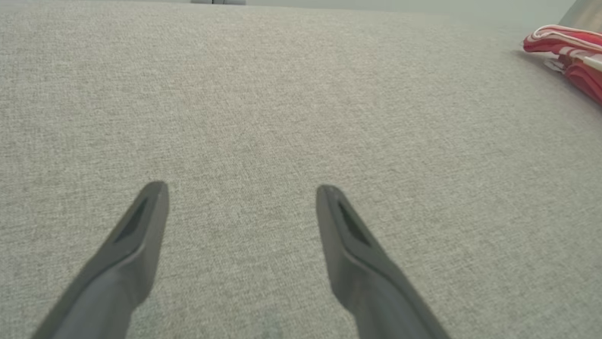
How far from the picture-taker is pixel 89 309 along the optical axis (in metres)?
0.06

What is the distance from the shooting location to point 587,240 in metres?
0.24

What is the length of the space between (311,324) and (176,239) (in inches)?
2.51

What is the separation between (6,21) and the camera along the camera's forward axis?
22.1cm

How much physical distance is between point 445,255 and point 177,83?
17.4 cm

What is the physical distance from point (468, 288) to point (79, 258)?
0.17 meters

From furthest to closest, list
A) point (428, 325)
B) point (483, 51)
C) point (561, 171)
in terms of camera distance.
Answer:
point (483, 51) → point (561, 171) → point (428, 325)

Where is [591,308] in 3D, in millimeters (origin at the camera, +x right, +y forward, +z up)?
(144, 204, -69)

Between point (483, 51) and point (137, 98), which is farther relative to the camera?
point (483, 51)

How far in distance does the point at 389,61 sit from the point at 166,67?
18.5 cm

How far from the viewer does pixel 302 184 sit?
19.1 centimetres

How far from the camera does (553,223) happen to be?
23.7cm

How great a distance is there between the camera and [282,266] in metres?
0.16

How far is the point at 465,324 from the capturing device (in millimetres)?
170

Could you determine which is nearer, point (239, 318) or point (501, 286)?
point (239, 318)

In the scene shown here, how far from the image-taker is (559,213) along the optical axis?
0.25m

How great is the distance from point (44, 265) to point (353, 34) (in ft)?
1.04

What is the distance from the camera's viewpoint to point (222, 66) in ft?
0.81

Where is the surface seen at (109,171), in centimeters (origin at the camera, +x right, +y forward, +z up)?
(-8.8, 15.8, 0.0)

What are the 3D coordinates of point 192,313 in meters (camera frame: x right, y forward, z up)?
(-0.039, 0.130, -0.053)

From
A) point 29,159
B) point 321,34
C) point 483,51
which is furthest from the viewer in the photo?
point 483,51

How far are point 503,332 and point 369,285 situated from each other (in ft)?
0.43

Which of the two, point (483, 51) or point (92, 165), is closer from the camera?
point (92, 165)
